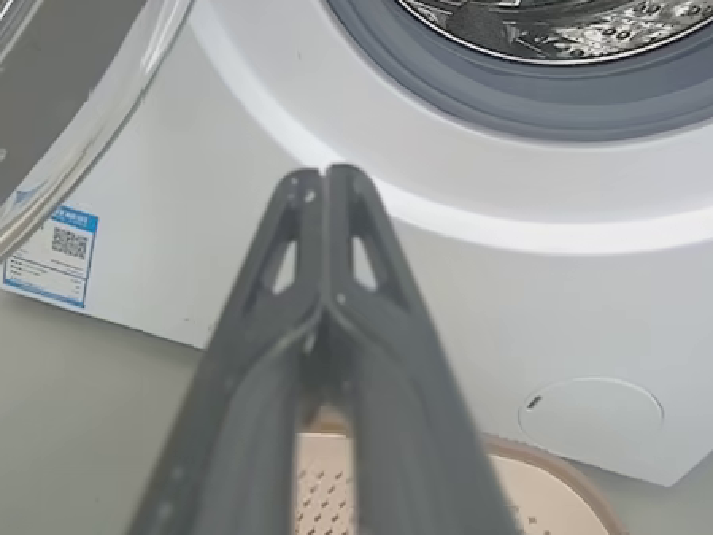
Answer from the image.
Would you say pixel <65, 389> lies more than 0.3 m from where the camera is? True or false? true
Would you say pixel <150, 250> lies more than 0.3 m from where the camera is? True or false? true
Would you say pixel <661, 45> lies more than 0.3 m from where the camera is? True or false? true
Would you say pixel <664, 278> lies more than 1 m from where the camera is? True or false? false
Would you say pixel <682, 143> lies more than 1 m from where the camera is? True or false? false
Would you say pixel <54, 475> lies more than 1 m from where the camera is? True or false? false
